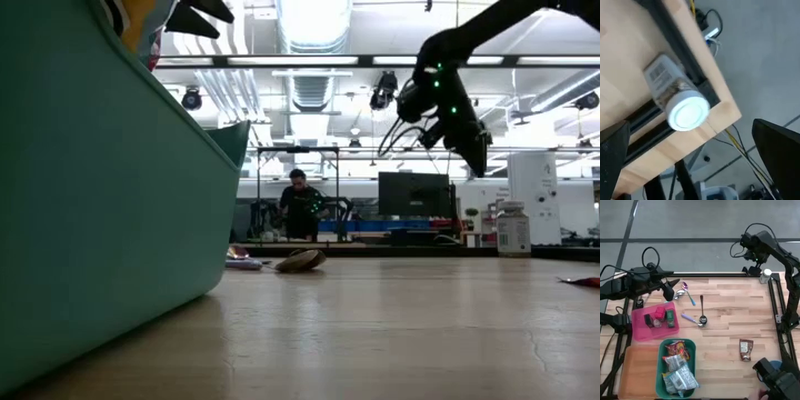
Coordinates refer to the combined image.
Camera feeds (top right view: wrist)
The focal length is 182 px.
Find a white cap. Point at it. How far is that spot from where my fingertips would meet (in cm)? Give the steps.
Where the fingertips would meet: at (696, 129), depth ≈ 10.9 cm
White cap: at (689, 113), depth ≈ 18.6 cm
Ahead = object depth − fingertip depth = 18.6 − 10.9 = 7.7 cm
Right of the fingertips ≈ 0.1 cm
Down from the fingertips ≈ -0.4 cm
Straight-line distance = √(ahead² + right² + down²) = √(7.7² + 0.1² + (-0.4)²) = 7.7 cm
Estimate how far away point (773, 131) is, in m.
0.093
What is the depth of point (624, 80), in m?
0.256
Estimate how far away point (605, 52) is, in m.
0.225
